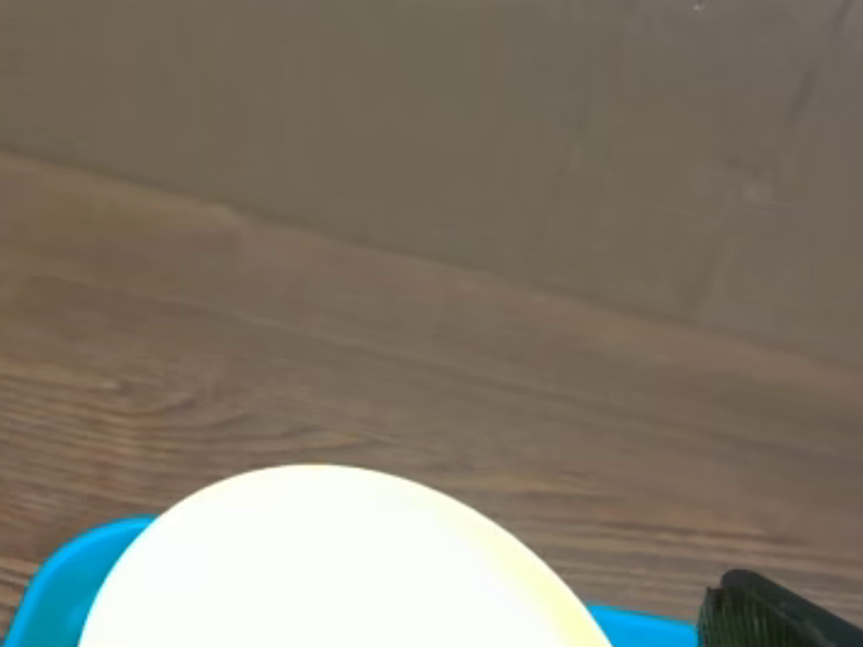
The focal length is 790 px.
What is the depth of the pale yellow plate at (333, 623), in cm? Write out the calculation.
Real size ≈ 17.6 cm
Edge pixels: (90, 613), (585, 613)
Size in pixels = 585 - 90 = 495 px
Depth = focal length * real size / size in pixels = 790 * 17.6 / 495 = 28.1 cm
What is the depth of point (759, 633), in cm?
8.4
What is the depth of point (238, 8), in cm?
55.6
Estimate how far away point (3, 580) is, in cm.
28.1
